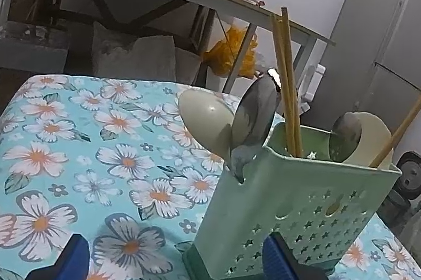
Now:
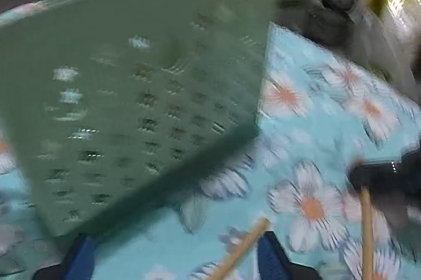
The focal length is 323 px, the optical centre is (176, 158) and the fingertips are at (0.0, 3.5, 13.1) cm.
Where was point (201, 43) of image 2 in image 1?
[345, 207]
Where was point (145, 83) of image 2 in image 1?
[314, 217]
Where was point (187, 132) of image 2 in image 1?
[307, 253]
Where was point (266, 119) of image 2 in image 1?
[339, 264]
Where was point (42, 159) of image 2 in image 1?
[251, 233]
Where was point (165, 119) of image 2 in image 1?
[306, 240]
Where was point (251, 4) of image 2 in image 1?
[375, 193]
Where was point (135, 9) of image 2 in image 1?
[336, 178]
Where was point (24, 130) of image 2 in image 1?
[257, 213]
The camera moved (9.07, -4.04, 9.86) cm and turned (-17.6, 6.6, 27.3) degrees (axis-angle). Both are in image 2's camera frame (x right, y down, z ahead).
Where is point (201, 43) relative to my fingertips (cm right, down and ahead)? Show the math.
In image 1: (345, 207)
Lens distortion: too large to triangulate
Depth by eye ~ 16.1 cm
Right of the camera ~ 1.3 cm
Down from the camera ~ -6.0 cm
From the fingertips = (right, down, depth) - fingertips = (1.3, -6.0, 16.1) - (0.0, 3.5, 13.1) = (1.3, -9.5, 3.0) cm
Would closing now pinch that exact spot? no
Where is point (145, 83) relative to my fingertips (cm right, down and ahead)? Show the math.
In image 1: (314, 217)
Lens distortion: too large to triangulate
Depth by eye ~ 15.2 cm
Right of the camera = (x - centre x) * depth / focal length = (145 - 176) * 15.2 / 323 = -1.5 cm
Down from the camera = (y - centre y) * depth / focal length = (83 - 158) * 15.2 / 323 = -3.5 cm
From the fingertips = (right, down, depth) - fingertips = (-1.5, -3.5, 15.2) - (0.0, 3.5, 13.1) = (-1.5, -7.0, 2.1) cm
Would closing now pinch that exact spot? no
